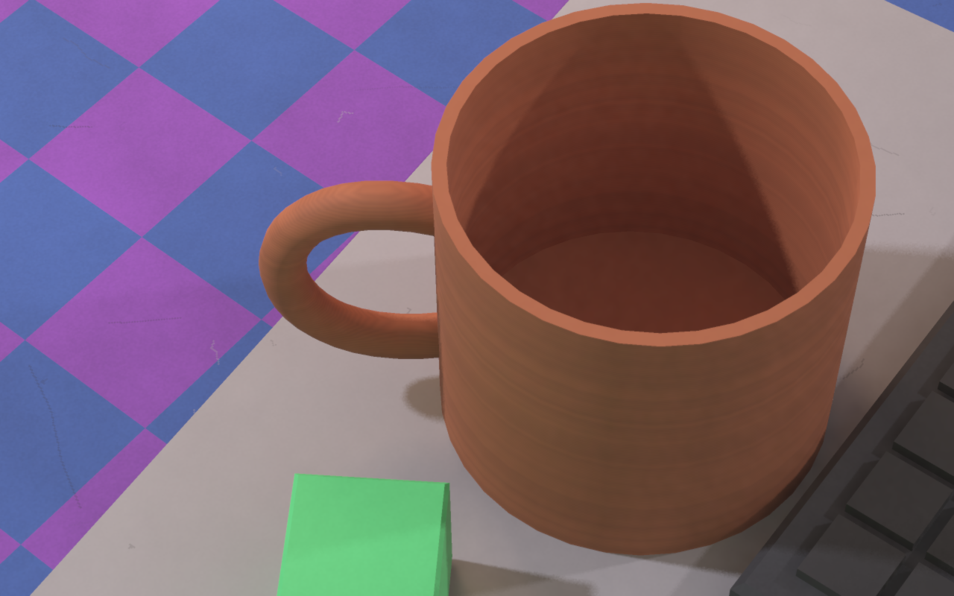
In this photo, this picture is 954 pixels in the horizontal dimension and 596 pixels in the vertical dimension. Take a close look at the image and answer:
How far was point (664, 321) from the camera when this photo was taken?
0.513 metres

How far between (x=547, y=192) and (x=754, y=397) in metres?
0.089

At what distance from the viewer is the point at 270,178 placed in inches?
21.43

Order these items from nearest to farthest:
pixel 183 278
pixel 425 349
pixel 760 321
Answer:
pixel 760 321 < pixel 425 349 < pixel 183 278

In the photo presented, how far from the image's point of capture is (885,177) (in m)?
0.542

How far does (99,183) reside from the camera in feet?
1.784

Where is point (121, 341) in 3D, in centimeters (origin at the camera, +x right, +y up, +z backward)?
(-8.1, -1.0, -51.6)

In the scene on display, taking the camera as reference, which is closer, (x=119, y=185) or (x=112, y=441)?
(x=112, y=441)

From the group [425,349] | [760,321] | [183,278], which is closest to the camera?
[760,321]

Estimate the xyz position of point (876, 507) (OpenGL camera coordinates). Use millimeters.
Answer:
(82, -43, -469)

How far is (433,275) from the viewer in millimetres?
526

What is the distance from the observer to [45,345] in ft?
1.693

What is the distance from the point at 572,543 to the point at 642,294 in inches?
2.58

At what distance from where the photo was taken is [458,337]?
18.02 inches

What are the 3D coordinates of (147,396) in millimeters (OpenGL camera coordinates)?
(-73, -22, -508)

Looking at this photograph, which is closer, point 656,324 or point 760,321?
point 760,321

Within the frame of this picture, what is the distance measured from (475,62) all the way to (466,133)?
0.105 meters

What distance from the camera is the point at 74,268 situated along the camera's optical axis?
529 millimetres

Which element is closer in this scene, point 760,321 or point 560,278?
point 760,321

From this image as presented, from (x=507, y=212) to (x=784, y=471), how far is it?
0.084 metres

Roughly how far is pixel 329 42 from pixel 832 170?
15.6cm

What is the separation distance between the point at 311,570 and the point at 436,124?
14.7cm

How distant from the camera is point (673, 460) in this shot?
17.79 inches
